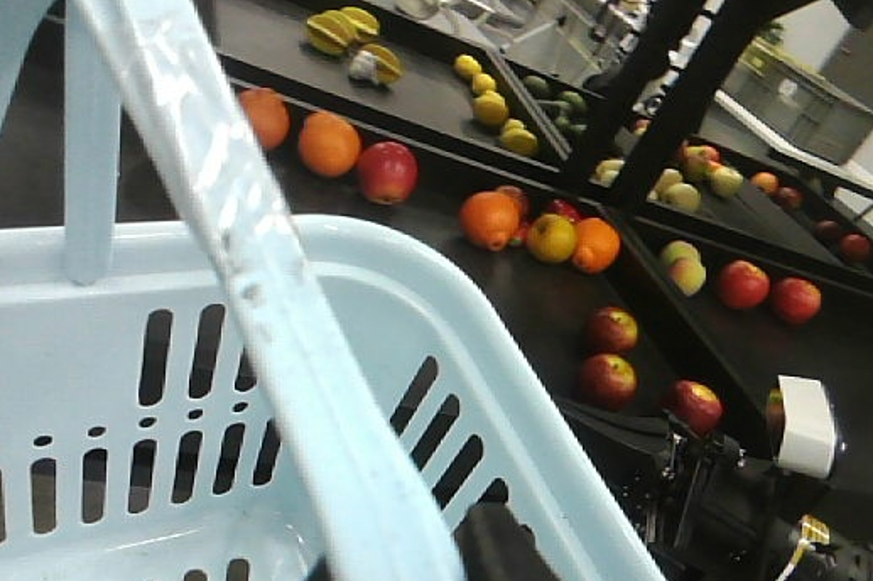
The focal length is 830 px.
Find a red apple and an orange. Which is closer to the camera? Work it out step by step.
Red apple: at (796, 296), depth ≈ 159.3 cm
Orange: at (331, 144), depth ≈ 118.9 cm
Compare the depths: 118.9 < 159.3
Closer: orange
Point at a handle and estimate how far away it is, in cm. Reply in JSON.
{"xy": [390, 556], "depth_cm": 8.8}
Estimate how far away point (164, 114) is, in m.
0.114
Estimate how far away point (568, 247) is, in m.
1.307
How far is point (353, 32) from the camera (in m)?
1.734
